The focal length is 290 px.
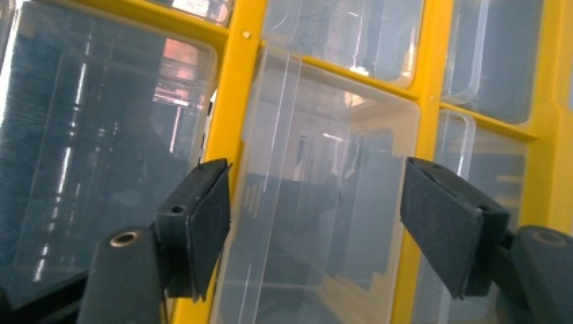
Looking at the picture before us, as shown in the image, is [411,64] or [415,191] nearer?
[415,191]

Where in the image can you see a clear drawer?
(318, 203)

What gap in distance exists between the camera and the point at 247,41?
0.113 m

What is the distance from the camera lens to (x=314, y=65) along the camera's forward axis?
0.125 meters

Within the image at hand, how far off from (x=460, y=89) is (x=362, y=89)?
53 mm

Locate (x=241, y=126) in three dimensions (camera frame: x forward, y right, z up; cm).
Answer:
(11.1, -1.7, 1.4)

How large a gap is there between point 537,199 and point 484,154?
0.140ft

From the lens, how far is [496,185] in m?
0.173

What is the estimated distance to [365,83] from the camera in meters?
0.135

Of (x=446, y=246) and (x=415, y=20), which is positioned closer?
(x=446, y=246)

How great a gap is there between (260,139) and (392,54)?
8.8 centimetres

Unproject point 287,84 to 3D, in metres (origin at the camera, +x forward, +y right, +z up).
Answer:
(0.112, 0.000, 0.030)

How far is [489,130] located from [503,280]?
5.26 inches

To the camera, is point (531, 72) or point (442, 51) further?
point (531, 72)

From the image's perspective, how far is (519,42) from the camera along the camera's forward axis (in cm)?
18.2

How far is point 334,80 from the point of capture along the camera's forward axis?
0.427 ft

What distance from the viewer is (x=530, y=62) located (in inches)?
7.25

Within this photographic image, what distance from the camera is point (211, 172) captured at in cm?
8.2
